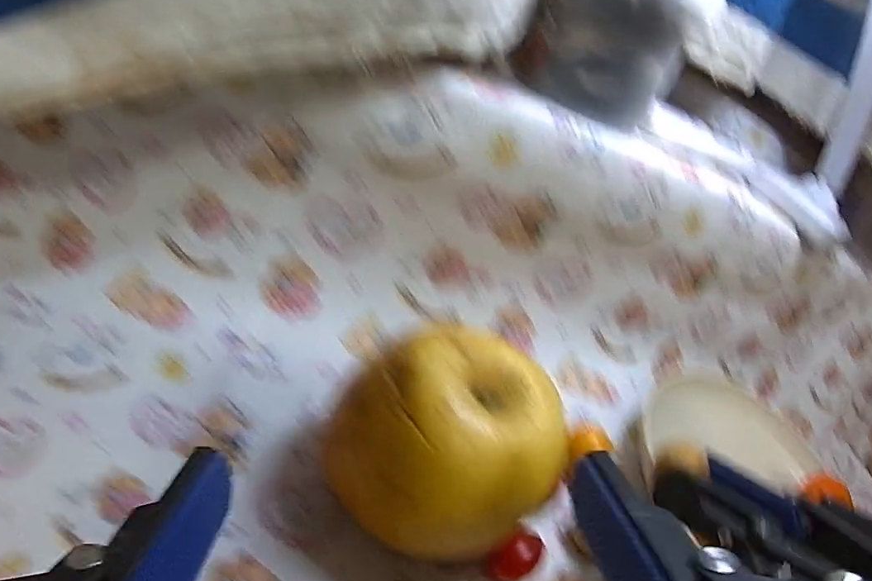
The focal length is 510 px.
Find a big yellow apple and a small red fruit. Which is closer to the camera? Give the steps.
Big yellow apple: at (448, 442), depth ~ 15.2 cm
Small red fruit: at (512, 561), depth ~ 17.5 cm
Compare the depths: 15.2 < 17.5
Closer to the camera: big yellow apple
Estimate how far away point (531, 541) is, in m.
0.18
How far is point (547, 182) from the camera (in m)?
0.25
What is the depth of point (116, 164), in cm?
22.3
